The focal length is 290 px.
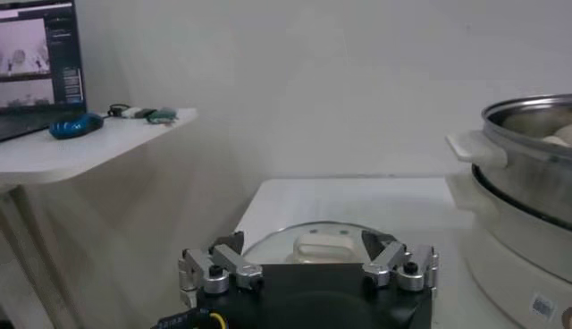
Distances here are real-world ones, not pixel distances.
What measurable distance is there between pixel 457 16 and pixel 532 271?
0.498m

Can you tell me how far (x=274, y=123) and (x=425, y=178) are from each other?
0.385 meters

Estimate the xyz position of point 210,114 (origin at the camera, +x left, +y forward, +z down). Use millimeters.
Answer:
(200, 750, -134)

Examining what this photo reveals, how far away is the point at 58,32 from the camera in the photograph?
2.104 ft

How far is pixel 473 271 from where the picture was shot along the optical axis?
39.3cm

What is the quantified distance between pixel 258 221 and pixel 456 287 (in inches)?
13.74

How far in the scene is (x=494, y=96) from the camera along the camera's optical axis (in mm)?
617

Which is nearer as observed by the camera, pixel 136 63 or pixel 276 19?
pixel 276 19

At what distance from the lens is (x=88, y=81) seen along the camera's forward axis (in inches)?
30.86

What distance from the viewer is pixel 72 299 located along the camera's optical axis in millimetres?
1104

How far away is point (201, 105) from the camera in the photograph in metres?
0.746

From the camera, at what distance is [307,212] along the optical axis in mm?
598

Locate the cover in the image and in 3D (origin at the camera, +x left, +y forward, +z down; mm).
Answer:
(323, 242), at (-46, 395, 101)

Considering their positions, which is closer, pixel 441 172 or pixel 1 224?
pixel 441 172

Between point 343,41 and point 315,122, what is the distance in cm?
18.9

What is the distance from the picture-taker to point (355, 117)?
687 mm

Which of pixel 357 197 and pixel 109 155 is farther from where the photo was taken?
pixel 357 197

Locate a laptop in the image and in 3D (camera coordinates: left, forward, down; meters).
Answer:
(37, 62), at (0.566, 0.654, -0.236)

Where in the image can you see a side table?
(98, 134)

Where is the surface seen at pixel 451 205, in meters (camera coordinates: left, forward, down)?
(-0.322, 0.576, 0.075)
